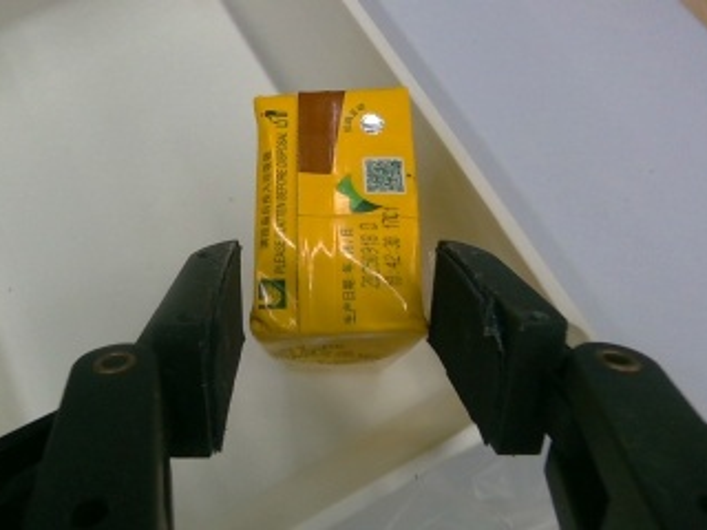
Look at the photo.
What's the z-distance of point column 345, row 255 from the camera? (in centimeters) Digits only.
=> 11.1
does the glossy yellow carton at column 336, row 221 sit further than 8 centimetres away from the lens
Yes or no?
=> yes
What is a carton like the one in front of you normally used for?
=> Holding a drink
So how far is the glossy yellow carton at column 336, row 221 from point column 96, row 239? (in centimeters) Digits only.
=> 15.6
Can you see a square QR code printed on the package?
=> Yes, there is one
Check if point column 270, row 449 is closer to camera than point column 107, row 45. Yes or no?
=> yes
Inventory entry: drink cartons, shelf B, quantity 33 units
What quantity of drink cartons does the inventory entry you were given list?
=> 33 units
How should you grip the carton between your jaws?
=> Gently, without crushing it
